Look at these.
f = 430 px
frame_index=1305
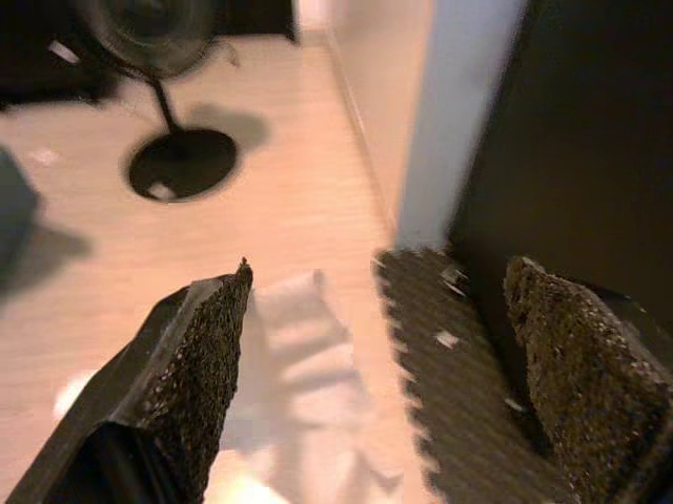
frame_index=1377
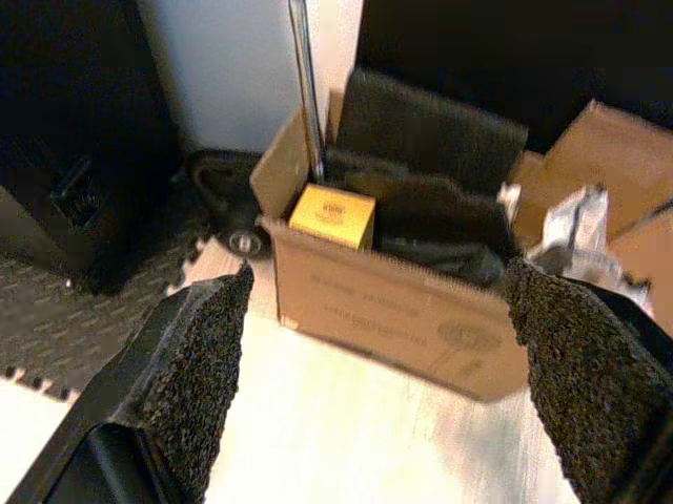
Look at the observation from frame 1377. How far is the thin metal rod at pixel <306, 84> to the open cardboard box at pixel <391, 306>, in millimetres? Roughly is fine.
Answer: 324
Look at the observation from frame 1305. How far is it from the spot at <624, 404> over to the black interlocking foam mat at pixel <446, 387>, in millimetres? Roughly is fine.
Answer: 803
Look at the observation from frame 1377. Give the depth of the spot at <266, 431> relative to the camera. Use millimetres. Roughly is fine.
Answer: 781
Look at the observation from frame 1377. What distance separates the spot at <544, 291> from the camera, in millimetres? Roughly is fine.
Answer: 91
